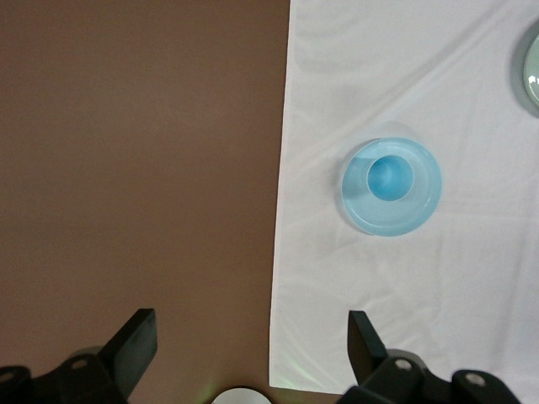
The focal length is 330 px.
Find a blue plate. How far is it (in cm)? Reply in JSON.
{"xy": [392, 180], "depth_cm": 60.2}
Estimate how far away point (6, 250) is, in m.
0.646
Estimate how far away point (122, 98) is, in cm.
59.1
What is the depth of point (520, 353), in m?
0.663
